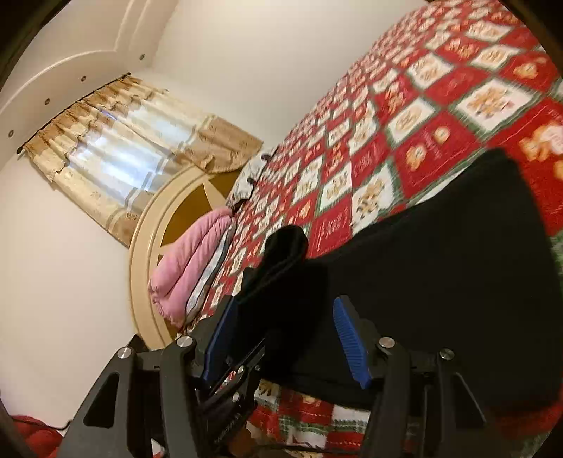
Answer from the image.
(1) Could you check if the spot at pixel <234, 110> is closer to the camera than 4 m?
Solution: yes
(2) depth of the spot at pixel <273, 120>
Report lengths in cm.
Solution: 204.3 cm
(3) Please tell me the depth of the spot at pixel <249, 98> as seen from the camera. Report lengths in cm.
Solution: 190.1 cm
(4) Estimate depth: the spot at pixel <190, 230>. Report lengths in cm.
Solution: 92.3 cm
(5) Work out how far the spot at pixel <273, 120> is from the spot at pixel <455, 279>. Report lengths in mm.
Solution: 2359 mm
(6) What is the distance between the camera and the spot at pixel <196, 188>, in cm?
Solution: 142.1 cm
